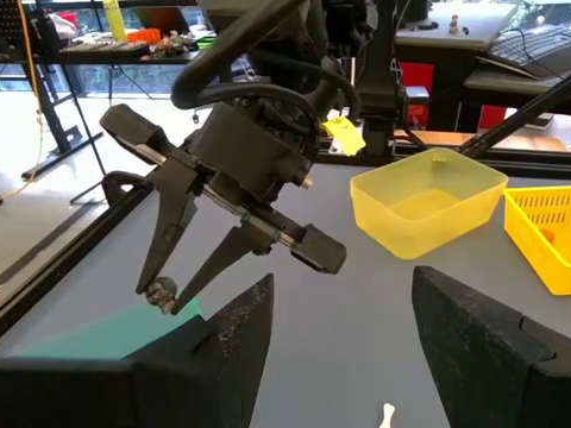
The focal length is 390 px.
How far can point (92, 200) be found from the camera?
2.283m

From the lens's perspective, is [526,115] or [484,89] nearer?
[526,115]

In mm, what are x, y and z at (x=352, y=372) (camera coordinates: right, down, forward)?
(63, 148, 354)

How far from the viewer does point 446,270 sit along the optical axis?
0.453 m

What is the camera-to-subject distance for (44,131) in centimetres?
309.2

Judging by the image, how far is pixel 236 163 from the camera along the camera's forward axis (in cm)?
20.7

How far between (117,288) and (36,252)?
5.786ft

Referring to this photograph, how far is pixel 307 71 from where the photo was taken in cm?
23.8

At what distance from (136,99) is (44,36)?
1.614m

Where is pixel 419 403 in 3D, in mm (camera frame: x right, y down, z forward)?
(116, 164, 324)

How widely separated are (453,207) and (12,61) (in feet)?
7.920

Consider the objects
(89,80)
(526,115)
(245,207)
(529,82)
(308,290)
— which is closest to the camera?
(245,207)

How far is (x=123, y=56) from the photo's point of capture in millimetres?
1948

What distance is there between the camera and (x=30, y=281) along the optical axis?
471mm

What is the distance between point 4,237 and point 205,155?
2.324 meters

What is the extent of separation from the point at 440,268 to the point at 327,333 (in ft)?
0.551

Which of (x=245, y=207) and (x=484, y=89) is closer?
(x=245, y=207)

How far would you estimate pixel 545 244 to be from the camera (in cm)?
40.1

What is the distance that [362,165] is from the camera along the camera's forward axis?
2.231ft

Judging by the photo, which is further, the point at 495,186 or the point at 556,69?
the point at 556,69

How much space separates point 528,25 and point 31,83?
246.3 cm

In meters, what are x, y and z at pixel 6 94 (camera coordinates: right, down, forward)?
(-2.818, -1.209, 3.998)

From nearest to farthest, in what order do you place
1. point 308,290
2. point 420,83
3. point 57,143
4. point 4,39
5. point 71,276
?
point 308,290 → point 71,276 → point 420,83 → point 4,39 → point 57,143
